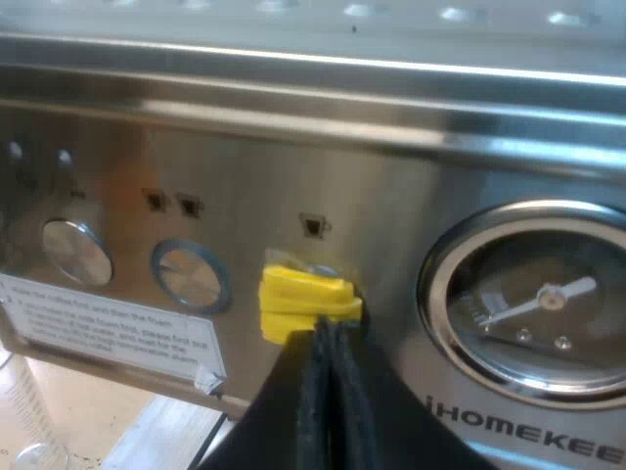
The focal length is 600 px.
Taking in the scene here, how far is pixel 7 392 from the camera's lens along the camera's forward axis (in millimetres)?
465

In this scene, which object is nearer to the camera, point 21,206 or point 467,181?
point 467,181

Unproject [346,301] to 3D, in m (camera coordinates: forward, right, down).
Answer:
(0.124, 0.005, 0.012)

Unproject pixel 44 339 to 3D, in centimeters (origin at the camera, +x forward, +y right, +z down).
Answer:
(18.9, -8.7, 2.9)

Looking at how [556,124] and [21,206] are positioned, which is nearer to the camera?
[556,124]

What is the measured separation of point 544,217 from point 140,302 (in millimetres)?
106

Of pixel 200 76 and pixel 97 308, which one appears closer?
pixel 200 76

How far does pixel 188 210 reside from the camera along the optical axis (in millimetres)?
132

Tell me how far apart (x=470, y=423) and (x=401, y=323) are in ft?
0.10

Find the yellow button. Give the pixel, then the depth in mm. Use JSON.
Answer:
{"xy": [301, 298], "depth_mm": 127}

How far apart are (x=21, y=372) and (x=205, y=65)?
1.477 feet

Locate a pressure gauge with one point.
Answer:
(537, 304)

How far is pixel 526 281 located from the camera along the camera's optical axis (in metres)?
0.11

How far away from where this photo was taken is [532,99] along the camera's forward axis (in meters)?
0.09

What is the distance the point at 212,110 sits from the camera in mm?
114

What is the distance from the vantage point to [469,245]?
107 mm

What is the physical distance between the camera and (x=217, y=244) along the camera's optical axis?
0.14m

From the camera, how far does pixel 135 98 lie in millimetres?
119

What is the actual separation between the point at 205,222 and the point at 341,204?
0.03m
